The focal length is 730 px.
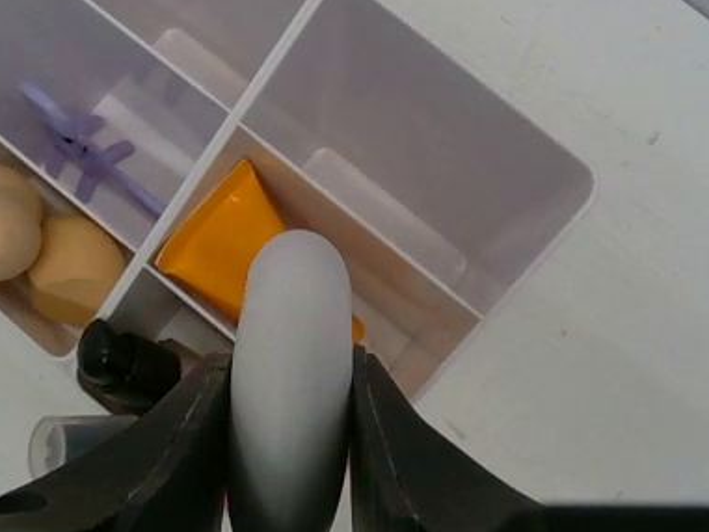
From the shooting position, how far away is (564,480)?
31.8 centimetres

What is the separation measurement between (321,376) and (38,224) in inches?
7.38

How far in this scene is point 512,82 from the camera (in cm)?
35.0

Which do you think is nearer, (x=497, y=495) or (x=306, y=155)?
(x=497, y=495)

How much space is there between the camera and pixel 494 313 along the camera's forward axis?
0.21m

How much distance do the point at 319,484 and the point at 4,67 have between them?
213mm

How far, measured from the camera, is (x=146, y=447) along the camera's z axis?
3.63 inches

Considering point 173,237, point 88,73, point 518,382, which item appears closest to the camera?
point 173,237

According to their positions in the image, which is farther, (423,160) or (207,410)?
(423,160)

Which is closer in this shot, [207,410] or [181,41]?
[207,410]

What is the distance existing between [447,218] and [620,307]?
0.10 metres

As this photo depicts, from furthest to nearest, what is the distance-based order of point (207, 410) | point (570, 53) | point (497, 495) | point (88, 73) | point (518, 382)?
point (570, 53) > point (518, 382) > point (88, 73) > point (207, 410) > point (497, 495)

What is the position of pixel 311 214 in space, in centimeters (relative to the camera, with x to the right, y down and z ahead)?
(-1.4, -1.7, 24.3)

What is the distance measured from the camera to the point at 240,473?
4.70 inches

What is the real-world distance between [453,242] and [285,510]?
0.717 feet

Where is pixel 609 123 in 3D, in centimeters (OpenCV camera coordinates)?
(12.0, -6.7, 34.9)

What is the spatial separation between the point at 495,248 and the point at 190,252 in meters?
0.11

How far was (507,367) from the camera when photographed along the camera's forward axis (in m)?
0.33

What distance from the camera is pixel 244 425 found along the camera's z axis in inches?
4.72

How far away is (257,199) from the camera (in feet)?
0.82

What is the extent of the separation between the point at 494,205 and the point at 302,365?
5.97 inches

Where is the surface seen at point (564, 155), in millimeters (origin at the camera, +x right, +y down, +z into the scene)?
(57, -30, 203)

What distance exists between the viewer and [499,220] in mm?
261
